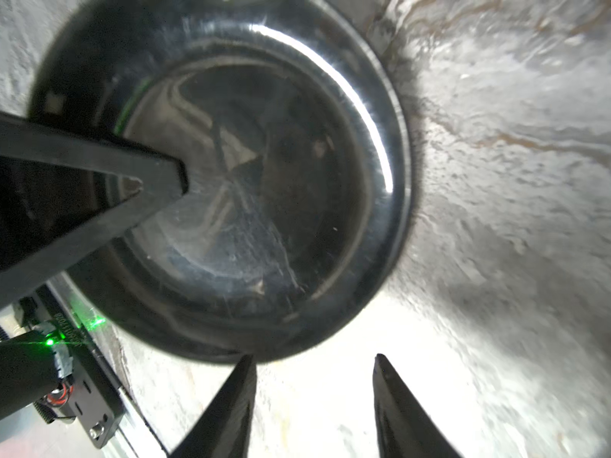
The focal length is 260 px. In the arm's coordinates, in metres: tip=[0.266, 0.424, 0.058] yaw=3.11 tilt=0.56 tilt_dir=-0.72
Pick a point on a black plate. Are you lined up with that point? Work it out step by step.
Black plate: at (253, 88)
Where the gripper would land: (339, 326)
Gap right in the picture ≈ -0.038 m
Gap up in the picture ≈ 0.104 m
Picture right, in the arm's axes = (cos(yaw), sin(yaw)) = (cos(3.11), sin(3.11)) = (-1.000, 0.032)
Picture up, in the arm's axes = (-sin(yaw), cos(yaw)) = (-0.032, -1.000)
Move = gap right × picture right + gap up × picture up = -0.038 × (-1.000, 0.032) + 0.104 × (-0.032, -1.000) = (0.035, -0.105) m
New position = tip + move = (0.266, 0.424) + (0.035, -0.105) = (0.301, 0.319) m
Distance to move = √(0.035² + (-0.105)²) = 0.111 m
Lined up (within 0.02 m)? 0.111 ≥ 0.02, so no
